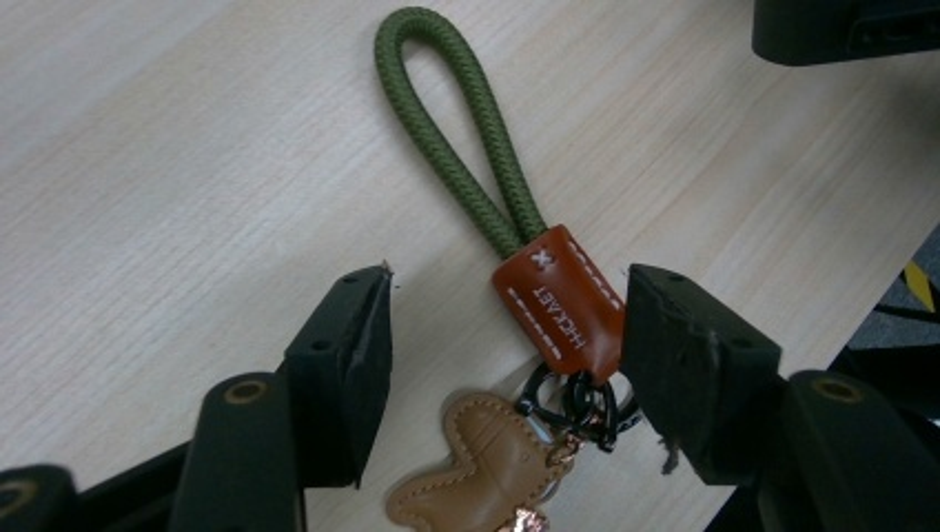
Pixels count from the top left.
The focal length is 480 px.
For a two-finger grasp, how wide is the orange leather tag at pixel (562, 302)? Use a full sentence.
A gripper closing on the orange leather tag at pixel (562, 302) needs an opening of about 2.3 cm.
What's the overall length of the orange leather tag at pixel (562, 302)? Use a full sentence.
Along its longest axis, the orange leather tag at pixel (562, 302) measures 3.7 cm.
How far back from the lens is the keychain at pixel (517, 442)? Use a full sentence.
The image puts the keychain at pixel (517, 442) at a depth of 12.1 cm.
